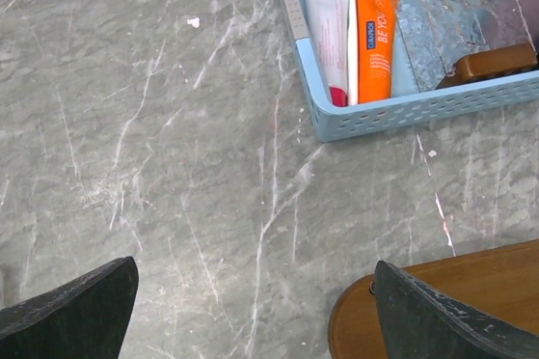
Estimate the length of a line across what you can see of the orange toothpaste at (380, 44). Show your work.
True size ~ 3.1 cm
Endpoints: (359, 44), (392, 44)
Size in pixels = 392 - 359 = 33 px
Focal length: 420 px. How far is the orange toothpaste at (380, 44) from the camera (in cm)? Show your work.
Depth = focal length * true size / size in pixels = 420 * 3.1 / 33 = 39.5 cm
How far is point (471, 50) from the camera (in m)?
0.404
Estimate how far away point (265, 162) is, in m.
0.379
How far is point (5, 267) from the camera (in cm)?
35.3
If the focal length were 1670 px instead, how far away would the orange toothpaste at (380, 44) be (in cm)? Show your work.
Depth = focal length * true size / size in pixels = 1670 * 3.1 / 33 = 156.9 cm
